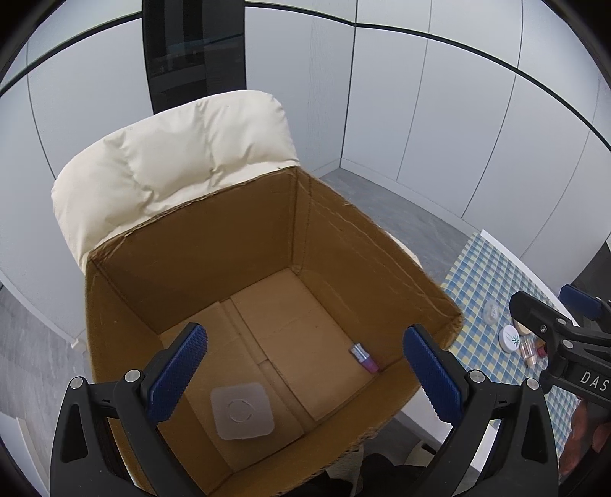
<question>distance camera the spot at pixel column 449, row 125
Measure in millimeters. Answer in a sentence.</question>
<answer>From the lens, the spot at pixel column 449, row 125 is about 890 mm away.</answer>
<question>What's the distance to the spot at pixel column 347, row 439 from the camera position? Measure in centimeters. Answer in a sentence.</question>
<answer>From the viewpoint of this photo, the spot at pixel column 347, row 439 is 12.8 cm away.</answer>
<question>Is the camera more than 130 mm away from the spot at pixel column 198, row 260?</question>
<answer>Yes</answer>
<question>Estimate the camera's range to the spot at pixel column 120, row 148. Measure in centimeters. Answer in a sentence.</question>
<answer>The camera is separated from the spot at pixel column 120, row 148 by 29.1 cm.</answer>
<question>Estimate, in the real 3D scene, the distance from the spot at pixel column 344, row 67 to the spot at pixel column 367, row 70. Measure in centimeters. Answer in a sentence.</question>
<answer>Taking depth into account, the spot at pixel column 344, row 67 and the spot at pixel column 367, row 70 are 13.4 cm apart.</answer>
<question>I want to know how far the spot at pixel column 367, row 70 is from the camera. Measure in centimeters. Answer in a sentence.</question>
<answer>From where the picture was taken, the spot at pixel column 367, row 70 is about 97.5 cm away.</answer>
